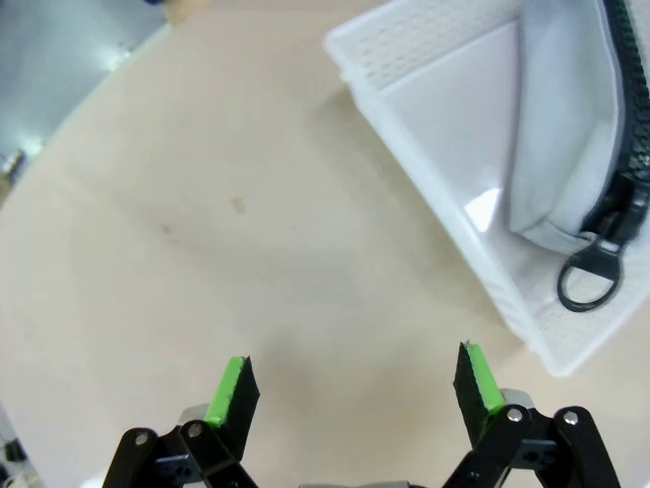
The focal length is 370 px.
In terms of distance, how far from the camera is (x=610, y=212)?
0.488 feet

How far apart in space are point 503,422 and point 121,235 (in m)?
0.282

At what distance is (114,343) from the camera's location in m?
0.257

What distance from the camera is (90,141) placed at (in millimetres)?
277

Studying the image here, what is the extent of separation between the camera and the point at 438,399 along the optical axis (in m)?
0.224

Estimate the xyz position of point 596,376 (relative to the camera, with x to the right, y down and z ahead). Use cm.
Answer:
(20.1, 9.4, 20.8)

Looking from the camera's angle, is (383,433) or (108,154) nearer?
(383,433)

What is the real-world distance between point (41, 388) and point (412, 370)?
342mm

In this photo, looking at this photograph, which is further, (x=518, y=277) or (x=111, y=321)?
(x=111, y=321)

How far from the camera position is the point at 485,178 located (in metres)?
0.230

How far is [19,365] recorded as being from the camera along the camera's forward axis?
0.271m

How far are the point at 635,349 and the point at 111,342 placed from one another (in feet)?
1.367

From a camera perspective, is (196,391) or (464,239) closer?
(464,239)

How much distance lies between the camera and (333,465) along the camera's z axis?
0.752 feet

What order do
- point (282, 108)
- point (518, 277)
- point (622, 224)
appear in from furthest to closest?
point (282, 108) > point (518, 277) > point (622, 224)

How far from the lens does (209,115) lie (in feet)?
0.858

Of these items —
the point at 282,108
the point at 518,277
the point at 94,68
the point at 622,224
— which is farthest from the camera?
the point at 94,68

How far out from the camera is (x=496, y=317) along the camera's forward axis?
223 mm

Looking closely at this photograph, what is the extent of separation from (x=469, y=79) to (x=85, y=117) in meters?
0.335

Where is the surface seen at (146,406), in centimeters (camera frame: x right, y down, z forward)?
(-14.0, 12.3, 24.9)

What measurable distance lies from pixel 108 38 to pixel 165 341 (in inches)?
56.83

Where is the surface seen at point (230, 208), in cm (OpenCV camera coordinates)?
(-6.7, -2.8, 25.2)

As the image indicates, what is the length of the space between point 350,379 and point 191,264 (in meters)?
0.137
